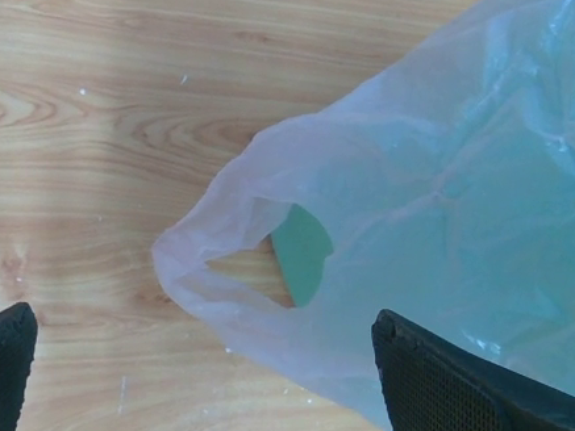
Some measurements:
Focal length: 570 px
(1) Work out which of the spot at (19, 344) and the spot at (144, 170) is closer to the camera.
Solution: The spot at (19, 344).
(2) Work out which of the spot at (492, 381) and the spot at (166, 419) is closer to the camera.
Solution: The spot at (492, 381).
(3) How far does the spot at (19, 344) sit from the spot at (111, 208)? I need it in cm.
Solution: 21.5 centimeters.
